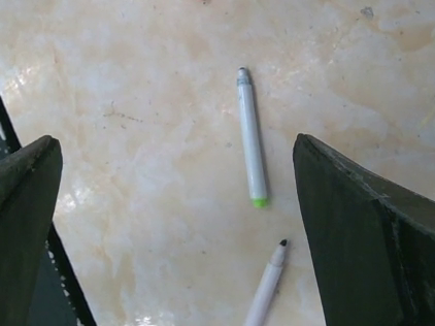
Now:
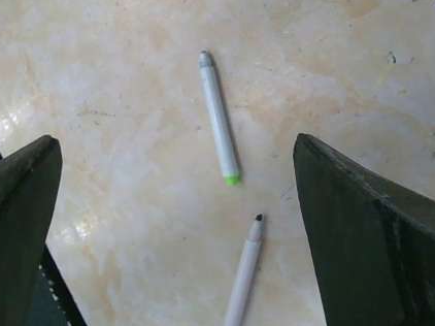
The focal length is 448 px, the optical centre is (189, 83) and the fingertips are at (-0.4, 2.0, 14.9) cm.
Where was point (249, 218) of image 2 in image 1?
[274, 241]
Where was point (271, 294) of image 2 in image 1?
[288, 319]
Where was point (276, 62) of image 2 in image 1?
[317, 88]
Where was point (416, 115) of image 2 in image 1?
out of view
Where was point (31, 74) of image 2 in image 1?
[58, 68]
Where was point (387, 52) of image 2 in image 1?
out of view
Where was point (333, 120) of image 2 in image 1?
[371, 154]
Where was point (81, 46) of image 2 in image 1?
[113, 46]
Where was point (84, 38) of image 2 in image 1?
[116, 38]
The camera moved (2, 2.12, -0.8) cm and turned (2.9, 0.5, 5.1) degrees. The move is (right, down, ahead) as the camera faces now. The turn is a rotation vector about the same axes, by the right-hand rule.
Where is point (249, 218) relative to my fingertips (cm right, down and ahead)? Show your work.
In image 1: (274, 241)
Lens distortion: small
With the camera's turn undone = (274, 241) rotated by (-2.9, -0.5, -5.1) degrees = (286, 258)
Parallax in y = 258 − 218 = 40 px
Pixels from centre = 258 − 83 = 175 px
Depth = (focal length × move down − pixels from centre × move ahead) ÷ parallax = (448 × 2.12 − 175 × (-0.8)) ÷ 40 = (949.76 − (-140)) ÷ 40 = 1089.76 ÷ 40 = 27.2 cm
Right of the camera = (x − centre x) × depth ÷ focal length = (249 − 189) × 27.2 ÷ 448 = 3.6 cm
Down from the camera = (y − centre y) × depth ÷ focal length = (218 − 83) × 27.2 ÷ 448 = 8.2 cm
From the fingertips = (right, down, depth) − fingertips = (3.6, 8.2, 27.2) − (-0.4, 2.0, 14.9) = (4.0, 6.2, 12.3) cm
Between the fingers? no
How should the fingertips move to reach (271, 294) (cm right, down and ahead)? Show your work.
In image 1: (288, 319)
Lens distortion: small
With the camera's turn undone = (288, 319) rotated by (-2.9, -0.5, -5.1) degrees = (309, 338)
Parallax in y = 338 − 294 = 44 px
Pixels from centre = 338 − 83 = 255 px
Depth = (focal length × move down − pixels from centre × move ahead) ÷ parallax = (448 × 2.12 − 255 × (-0.8)) ÷ 44 = (949.76 − (-204)) ÷ 44 = 1153.76 ÷ 44 = 26.2 cm
Right of the camera = (x − centre x) × depth ÷ focal length = (271 − 189) × 26.2 ÷ 448 = 4.8 cm
Down from the camera = (y − centre y) × depth ÷ focal length = (294 − 83) × 26.2 ÷ 448 = 12.3 cm
From the fingertips = (right, down, depth) − fingertips = (4.8, 12.3, 26.2) − (-0.4, 2.0, 14.9) = (5.2, 10.3, 11.3) cm
Between the fingers? no
